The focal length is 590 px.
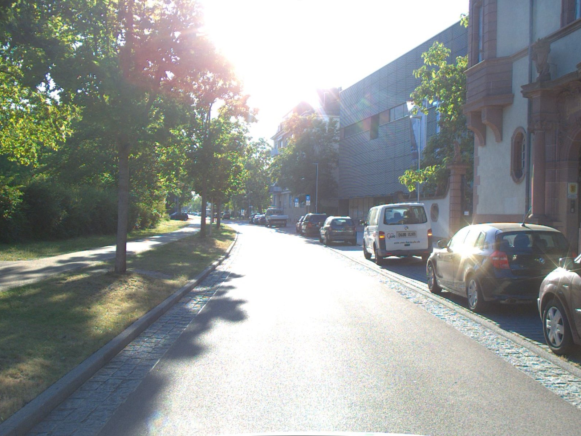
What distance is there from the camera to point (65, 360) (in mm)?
5744

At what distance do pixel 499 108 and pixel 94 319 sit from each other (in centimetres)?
1738

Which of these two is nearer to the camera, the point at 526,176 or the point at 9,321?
the point at 9,321

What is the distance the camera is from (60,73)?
1109 centimetres

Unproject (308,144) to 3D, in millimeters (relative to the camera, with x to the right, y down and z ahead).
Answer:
(2163, -8522, 71170)

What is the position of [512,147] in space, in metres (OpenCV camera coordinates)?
(7.75, -2.34, 20.36)

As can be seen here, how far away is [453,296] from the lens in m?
11.3

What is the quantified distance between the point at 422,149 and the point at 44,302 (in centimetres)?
3188

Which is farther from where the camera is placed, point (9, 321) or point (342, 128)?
point (342, 128)

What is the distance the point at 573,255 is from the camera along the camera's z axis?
6.30m

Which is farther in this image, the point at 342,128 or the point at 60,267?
the point at 342,128

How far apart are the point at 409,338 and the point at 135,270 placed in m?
8.00

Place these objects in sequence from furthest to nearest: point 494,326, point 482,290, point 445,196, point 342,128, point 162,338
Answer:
point 342,128 → point 445,196 → point 482,290 → point 494,326 → point 162,338

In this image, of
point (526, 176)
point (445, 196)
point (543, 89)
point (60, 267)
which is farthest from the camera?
point (445, 196)

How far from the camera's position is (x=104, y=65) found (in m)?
12.1

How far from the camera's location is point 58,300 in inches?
349

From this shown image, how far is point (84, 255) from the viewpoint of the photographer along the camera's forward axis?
56.4 ft

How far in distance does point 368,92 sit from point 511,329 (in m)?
54.6

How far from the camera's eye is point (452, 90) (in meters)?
32.7

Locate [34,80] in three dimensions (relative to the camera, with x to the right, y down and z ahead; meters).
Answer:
(-4.53, -2.32, 10.40)

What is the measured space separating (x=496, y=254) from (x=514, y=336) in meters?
1.82

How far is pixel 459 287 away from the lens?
34.8 feet

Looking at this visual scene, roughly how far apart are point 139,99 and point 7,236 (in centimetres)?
1106
